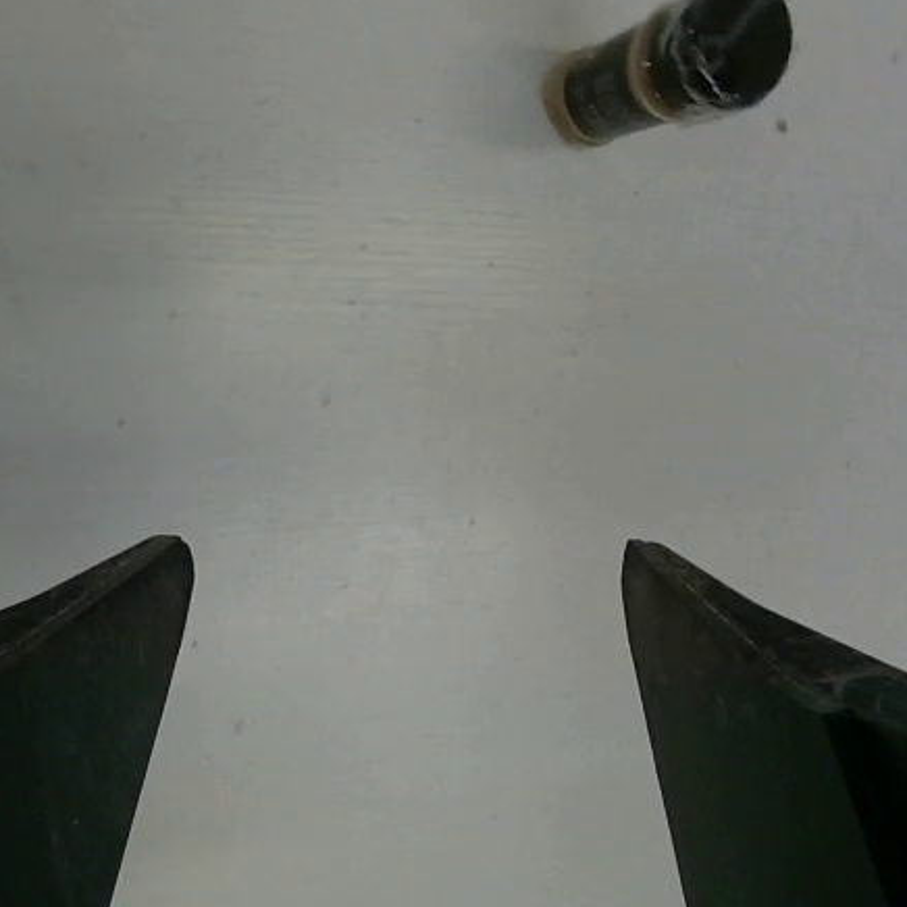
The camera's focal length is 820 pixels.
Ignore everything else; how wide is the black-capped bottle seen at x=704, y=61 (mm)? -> 38 millimetres
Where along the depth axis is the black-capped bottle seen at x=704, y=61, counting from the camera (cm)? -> 25.1 centimetres
